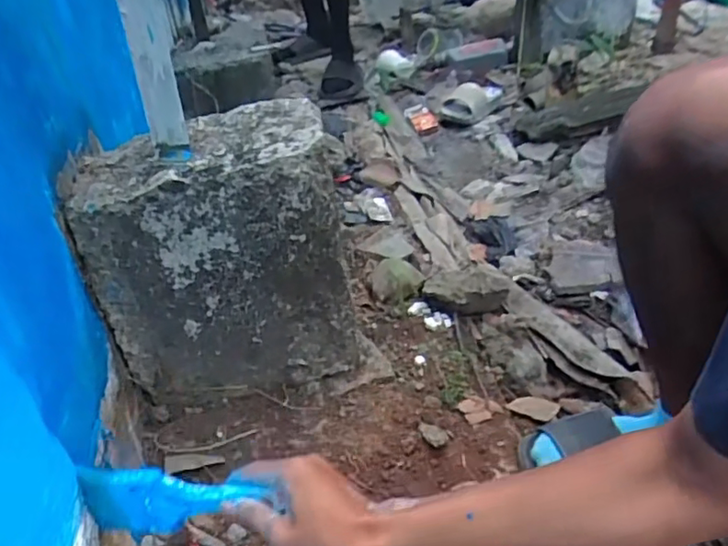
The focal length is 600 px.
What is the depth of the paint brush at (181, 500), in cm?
51.4
